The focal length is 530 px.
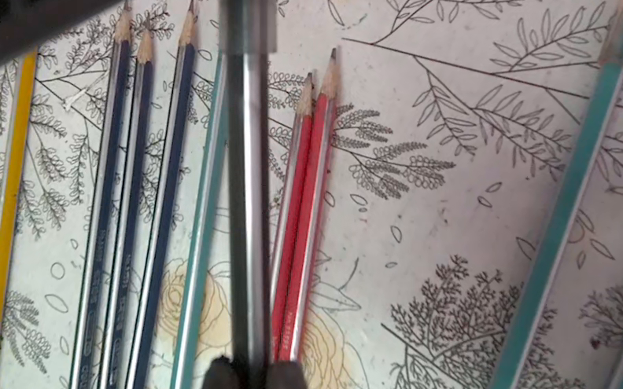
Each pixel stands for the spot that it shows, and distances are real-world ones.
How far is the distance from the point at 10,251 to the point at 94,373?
57mm

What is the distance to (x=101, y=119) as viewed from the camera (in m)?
0.207

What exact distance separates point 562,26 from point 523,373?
0.346 ft

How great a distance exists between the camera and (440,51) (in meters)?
0.189

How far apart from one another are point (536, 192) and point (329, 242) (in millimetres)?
69

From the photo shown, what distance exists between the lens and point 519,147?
18.5 centimetres

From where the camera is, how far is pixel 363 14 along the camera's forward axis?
0.633ft

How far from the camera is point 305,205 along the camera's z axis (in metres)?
0.188

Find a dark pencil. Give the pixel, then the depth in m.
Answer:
(246, 166), 0.088 m

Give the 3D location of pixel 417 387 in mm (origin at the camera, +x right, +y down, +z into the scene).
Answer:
(32, 56, 187)

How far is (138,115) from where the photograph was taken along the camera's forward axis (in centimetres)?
19.8

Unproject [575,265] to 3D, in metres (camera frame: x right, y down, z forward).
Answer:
(0.081, 0.018, 0.182)

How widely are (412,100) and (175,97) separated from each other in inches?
3.46

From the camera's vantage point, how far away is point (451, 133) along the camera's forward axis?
7.39 inches

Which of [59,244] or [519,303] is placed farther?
[59,244]

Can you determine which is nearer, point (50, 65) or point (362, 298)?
point (362, 298)

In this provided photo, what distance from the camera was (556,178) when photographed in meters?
0.183
